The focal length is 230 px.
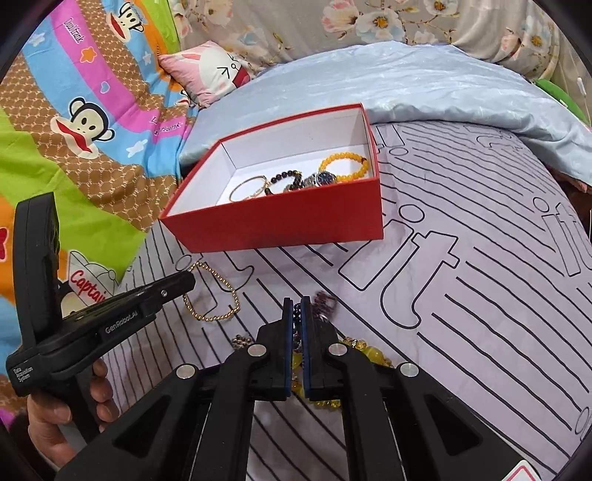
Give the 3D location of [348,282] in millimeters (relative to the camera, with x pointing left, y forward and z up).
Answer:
(-42, 183, -27)

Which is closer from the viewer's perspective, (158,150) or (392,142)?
(392,142)

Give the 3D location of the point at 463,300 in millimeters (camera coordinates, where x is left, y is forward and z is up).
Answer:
(-127, 138, -39)

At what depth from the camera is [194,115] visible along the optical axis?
653mm

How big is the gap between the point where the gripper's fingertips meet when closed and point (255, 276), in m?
0.10

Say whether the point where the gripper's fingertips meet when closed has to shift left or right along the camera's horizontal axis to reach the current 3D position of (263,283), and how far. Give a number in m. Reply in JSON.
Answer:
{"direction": "left", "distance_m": 0.032}

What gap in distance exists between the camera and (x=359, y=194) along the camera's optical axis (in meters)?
0.16

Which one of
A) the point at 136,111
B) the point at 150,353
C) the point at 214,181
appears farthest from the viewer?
the point at 136,111

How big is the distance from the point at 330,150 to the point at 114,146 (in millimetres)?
535

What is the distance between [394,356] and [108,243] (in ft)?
1.50

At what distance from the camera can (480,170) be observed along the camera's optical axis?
201mm

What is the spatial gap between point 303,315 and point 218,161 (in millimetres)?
307

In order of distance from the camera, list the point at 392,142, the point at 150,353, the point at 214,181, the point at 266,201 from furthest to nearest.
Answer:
the point at 214,181 → the point at 392,142 → the point at 150,353 → the point at 266,201

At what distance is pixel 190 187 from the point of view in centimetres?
27.2

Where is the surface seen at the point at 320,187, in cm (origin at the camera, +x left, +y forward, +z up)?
(-1.7, 16.1, 4.5)

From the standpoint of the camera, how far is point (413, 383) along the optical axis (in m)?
0.06

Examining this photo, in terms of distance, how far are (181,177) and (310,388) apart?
52.3 centimetres

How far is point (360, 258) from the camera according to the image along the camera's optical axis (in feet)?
0.63

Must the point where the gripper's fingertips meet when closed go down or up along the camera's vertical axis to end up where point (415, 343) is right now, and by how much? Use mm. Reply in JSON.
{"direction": "down", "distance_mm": 30}

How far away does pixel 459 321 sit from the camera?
131 mm

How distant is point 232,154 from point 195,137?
0.25 m

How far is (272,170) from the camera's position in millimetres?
325

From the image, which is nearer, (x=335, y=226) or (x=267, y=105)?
(x=335, y=226)

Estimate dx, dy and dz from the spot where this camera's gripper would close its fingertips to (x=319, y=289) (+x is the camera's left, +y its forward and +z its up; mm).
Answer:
(-17, 59, 3)

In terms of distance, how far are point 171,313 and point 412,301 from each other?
240 millimetres

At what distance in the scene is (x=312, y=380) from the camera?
0.220ft

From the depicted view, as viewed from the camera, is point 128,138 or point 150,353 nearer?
point 150,353
